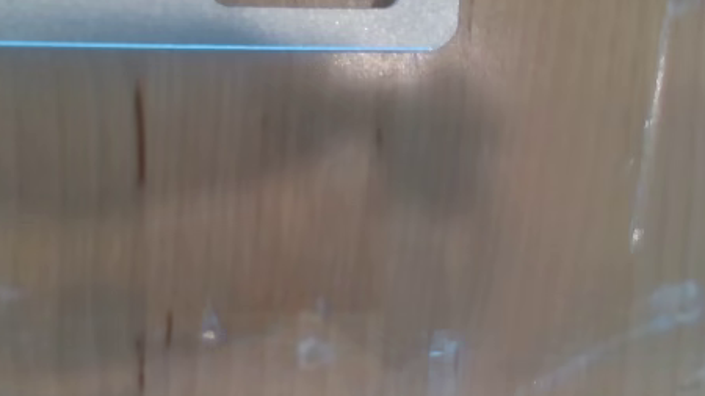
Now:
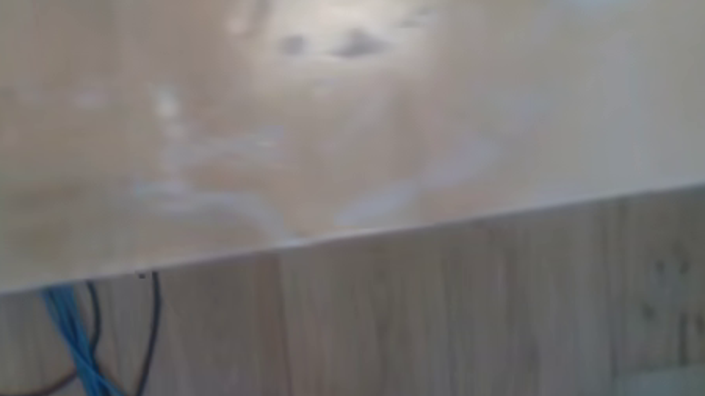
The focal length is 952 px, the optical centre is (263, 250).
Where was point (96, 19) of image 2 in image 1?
[409, 211]
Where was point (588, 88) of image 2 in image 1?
out of view
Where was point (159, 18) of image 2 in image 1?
[521, 226]
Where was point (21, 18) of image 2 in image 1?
[275, 187]
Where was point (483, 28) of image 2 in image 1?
out of view
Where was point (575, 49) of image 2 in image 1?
out of view
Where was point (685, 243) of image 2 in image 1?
out of view
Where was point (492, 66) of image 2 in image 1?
out of view
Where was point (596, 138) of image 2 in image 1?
out of view
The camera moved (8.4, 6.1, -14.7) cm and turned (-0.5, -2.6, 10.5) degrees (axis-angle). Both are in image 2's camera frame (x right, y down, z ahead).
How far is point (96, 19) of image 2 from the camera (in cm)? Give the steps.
In image 1: (409, 211)
Lens distortion: small
With the camera's turn undone = (409, 211) rotated by (0.5, 2.6, -10.5) degrees = (443, 172)
Parallax in x = 443 - 96 = 347 px
Pixels from centre = 443 - 263 = 180 px
Depth = (focal length · move right - pixels from centre · move ahead) / parallax = (952 · 8.4 - 180 · (-14.7)) / 347 = (7996.8 - (-2646)) / 347 = 10642.8 / 347 = 30.7 cm
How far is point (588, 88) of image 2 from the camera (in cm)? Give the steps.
In image 1: out of view, so can't triangulate
Estimated depth ≈ 32.0 cm
